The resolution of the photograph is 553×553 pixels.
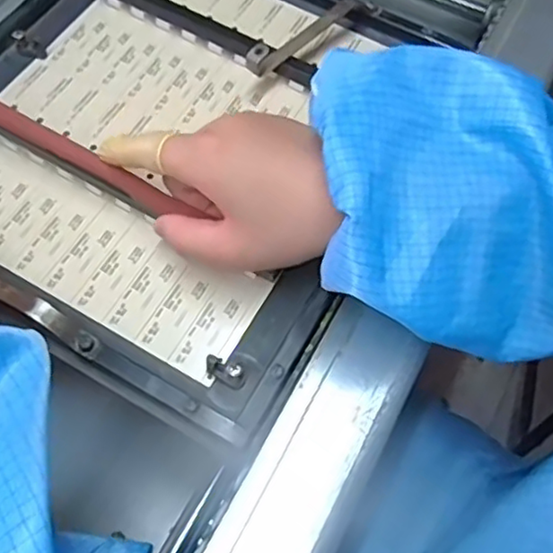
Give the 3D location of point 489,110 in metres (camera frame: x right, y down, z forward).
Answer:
(0.096, -0.075, 0.298)

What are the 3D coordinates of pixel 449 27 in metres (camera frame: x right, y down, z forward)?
(0.158, -0.229, 0.600)

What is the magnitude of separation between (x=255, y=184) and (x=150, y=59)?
0.567 ft

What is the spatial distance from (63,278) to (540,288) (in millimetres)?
243

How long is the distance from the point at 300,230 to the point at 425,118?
7.7cm

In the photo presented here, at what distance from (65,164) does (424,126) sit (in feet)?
0.622

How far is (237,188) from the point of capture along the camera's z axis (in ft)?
0.961

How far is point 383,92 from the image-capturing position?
28.8 centimetres

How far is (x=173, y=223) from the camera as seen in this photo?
1.069 ft

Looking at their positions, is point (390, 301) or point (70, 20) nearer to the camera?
point (390, 301)

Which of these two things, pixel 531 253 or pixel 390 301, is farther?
pixel 531 253

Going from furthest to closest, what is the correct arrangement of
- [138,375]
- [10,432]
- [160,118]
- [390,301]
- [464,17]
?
[464,17], [160,118], [138,375], [390,301], [10,432]

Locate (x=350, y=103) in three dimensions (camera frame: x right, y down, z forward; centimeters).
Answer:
(3.1, -7.4, 27.7)

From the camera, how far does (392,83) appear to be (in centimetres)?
29.1

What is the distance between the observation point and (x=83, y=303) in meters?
0.333

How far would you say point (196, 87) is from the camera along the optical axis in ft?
1.337

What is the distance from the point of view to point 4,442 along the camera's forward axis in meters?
0.214

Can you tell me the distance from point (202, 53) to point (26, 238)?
0.170 m

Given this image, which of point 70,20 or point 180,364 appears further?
point 70,20

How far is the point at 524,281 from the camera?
0.324m

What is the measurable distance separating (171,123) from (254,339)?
0.150m

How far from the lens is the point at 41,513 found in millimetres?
201

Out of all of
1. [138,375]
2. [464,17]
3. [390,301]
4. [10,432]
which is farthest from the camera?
[464,17]
